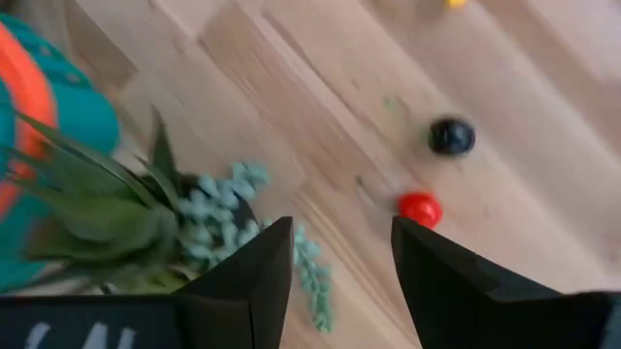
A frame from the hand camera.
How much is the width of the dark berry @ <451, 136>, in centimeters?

2.4 centimeters

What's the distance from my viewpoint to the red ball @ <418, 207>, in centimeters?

18.4 centimeters

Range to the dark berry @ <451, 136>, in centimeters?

16.7 centimeters

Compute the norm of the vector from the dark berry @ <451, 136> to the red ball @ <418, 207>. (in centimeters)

4.5 centimeters

